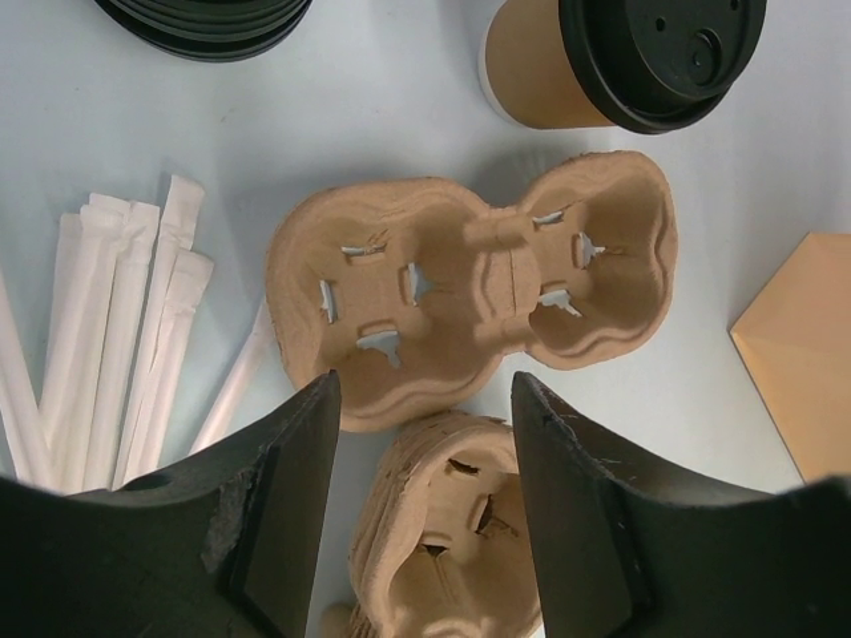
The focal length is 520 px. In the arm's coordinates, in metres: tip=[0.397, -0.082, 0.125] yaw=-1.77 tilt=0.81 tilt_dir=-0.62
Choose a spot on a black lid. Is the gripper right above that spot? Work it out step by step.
Black lid: at (654, 63)
Going straight down, the gripper lands at: (334, 327)
Gap right in the picture ≈ 0.091 m
Gap up in the picture ≈ 0.101 m
Picture right, in the arm's axes = (cos(yaw), sin(yaw)) = (cos(-1.77), sin(-1.77)) = (-0.198, -0.980)
Picture up, in the arm's axes = (-sin(yaw), cos(yaw)) = (0.980, -0.198)
Move = gap right · picture right + gap up · picture up = 0.091 · (-0.198, -0.980) + 0.101 · (0.980, -0.198) = (0.081, -0.109) m
Goal = tip + move = (0.397, -0.082) + (0.081, -0.109) = (0.478, -0.191) m
Length of the move = √(0.081² + (-0.109)²) = 0.136 m
Lined up (within 0.02 m)? 0.136 ≥ 0.02, so no
